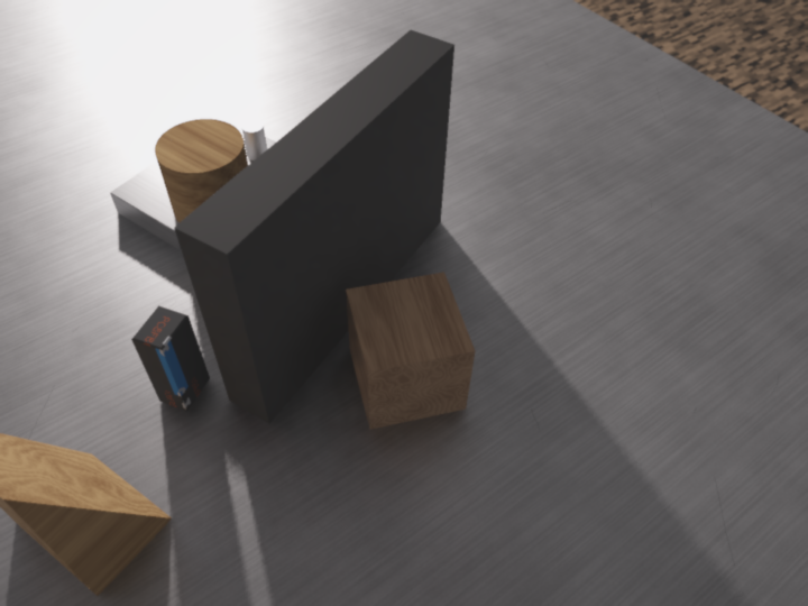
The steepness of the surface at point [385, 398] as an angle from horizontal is 90°.
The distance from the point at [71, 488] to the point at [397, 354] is 0.14 m.
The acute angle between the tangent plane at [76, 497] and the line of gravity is 24°.
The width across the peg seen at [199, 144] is 0.05 m.
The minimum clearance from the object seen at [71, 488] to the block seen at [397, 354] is 0.10 m.
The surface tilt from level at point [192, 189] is 90°.
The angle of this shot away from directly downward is 40°.
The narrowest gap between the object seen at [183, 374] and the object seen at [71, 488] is 0.04 m.
